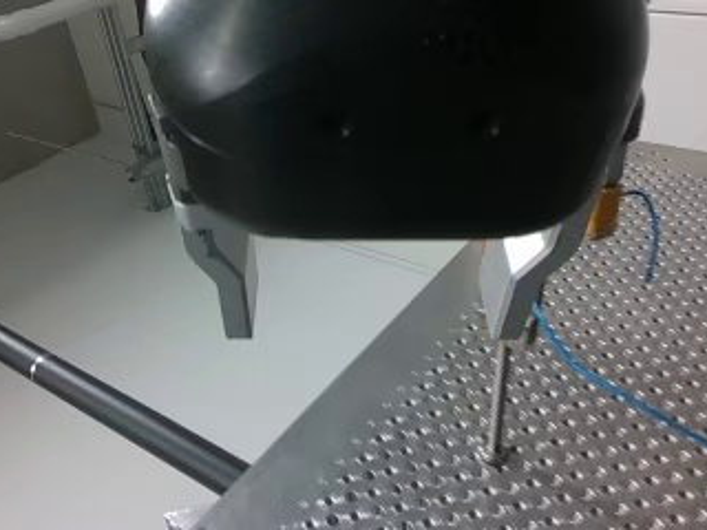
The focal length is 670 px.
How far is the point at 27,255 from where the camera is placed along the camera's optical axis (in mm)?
2036

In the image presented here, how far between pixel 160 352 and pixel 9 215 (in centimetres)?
100.8

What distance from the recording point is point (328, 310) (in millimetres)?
1704

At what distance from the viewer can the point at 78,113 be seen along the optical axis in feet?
8.611

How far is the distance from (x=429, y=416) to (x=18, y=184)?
2.370m

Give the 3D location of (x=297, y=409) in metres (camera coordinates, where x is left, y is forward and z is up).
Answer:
(0.122, 1.438, -0.313)

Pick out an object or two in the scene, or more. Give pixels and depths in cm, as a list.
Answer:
- post (500, 403): 41.7 cm

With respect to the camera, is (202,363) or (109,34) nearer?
(202,363)

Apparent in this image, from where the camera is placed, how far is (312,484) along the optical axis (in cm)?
43.5

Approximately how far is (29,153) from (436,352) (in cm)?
239.9

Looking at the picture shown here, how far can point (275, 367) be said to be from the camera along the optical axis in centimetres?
155.1

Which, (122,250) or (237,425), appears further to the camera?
(122,250)

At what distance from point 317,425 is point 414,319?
0.139m

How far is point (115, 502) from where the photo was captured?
129.9 cm

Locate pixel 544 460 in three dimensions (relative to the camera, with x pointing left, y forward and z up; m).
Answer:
(-0.125, 0.444, -0.128)

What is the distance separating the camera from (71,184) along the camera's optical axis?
239.6 centimetres

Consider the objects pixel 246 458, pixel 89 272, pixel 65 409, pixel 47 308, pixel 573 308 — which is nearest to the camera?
pixel 573 308

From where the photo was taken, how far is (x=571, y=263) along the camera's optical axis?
62.1cm
